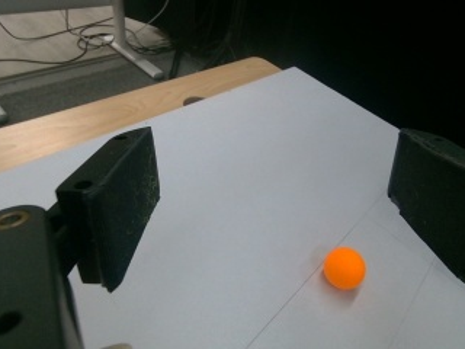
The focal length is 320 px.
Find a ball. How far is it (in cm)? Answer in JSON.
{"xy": [345, 268], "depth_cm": 29.6}
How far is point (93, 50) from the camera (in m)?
1.918
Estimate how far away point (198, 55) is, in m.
2.093
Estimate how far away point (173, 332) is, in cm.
25.6
